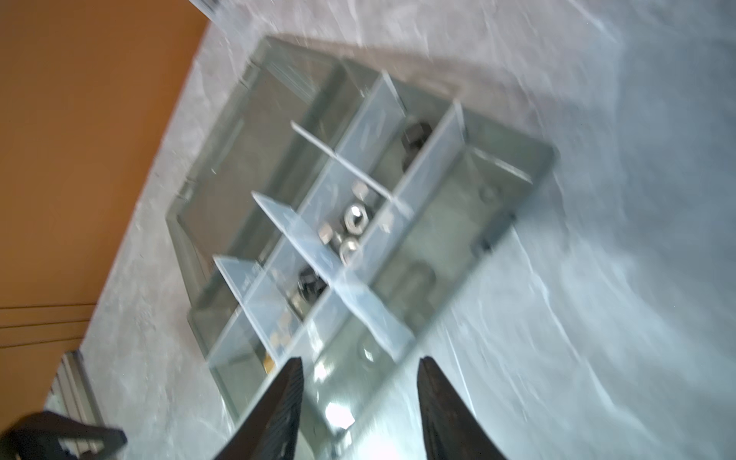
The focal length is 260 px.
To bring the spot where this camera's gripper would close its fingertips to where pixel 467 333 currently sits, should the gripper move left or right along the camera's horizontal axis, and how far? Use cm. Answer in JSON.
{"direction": "right", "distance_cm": 8.1}

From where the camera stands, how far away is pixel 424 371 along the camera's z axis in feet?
0.276

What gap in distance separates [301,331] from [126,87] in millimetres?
543

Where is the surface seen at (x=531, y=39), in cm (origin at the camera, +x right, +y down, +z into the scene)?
(13.9, -13.9, 20.8)

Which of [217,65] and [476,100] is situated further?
[217,65]

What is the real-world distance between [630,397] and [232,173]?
0.428 meters

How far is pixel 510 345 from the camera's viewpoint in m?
0.178

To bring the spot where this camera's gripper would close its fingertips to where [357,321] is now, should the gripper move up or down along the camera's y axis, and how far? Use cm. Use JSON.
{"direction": "down", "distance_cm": 3.2}

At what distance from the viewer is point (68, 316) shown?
20.03 inches

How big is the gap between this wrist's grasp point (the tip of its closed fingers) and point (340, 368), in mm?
157

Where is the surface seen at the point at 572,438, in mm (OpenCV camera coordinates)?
(129, 122, 156)

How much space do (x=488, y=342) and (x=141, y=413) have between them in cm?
47.4

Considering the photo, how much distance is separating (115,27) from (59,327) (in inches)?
21.03

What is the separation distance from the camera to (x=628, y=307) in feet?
0.507

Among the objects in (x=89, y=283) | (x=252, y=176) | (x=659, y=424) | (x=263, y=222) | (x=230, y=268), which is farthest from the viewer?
(x=89, y=283)

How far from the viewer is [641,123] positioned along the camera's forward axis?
0.167 meters

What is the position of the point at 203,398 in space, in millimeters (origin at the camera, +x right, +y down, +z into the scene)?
(-188, 199, 312)

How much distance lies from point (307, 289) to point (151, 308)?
1.048ft

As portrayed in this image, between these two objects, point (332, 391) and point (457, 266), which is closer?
point (457, 266)

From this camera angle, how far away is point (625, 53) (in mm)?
178

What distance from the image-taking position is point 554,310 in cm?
17.1

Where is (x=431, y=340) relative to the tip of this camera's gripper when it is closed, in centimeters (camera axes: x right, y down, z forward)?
(5.7, 3.6, 10.8)

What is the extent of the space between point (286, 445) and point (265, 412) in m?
0.018

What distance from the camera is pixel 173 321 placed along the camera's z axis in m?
0.370

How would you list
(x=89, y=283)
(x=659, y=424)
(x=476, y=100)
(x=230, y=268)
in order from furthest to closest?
1. (x=89, y=283)
2. (x=230, y=268)
3. (x=476, y=100)
4. (x=659, y=424)

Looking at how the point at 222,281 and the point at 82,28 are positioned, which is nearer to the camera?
the point at 222,281

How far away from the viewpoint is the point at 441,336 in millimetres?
200
